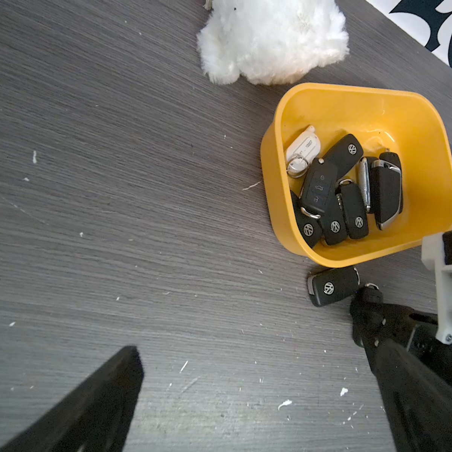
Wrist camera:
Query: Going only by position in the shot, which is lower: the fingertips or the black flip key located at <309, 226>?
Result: The fingertips are lower in the shot.
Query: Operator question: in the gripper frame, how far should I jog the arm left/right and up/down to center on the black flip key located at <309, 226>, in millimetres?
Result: To line the gripper up with the black flip key located at <309, 226> in its own frame, it should move 58 mm to the right and 44 mm down.
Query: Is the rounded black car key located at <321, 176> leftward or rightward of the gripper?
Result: Right, that's it.
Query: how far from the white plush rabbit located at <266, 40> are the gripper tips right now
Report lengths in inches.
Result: I estimate 9.5 in.
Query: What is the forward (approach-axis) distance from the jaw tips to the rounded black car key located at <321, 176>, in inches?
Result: The rounded black car key located at <321, 176> is 8.2 in ahead.
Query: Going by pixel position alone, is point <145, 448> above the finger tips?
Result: No.
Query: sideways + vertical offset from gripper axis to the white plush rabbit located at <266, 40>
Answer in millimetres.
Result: The alignment correction needed for the white plush rabbit located at <266, 40> in the tool frame is 9 mm to the right and 120 mm up.
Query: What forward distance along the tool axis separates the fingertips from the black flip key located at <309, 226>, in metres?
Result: Still 0.180 m.
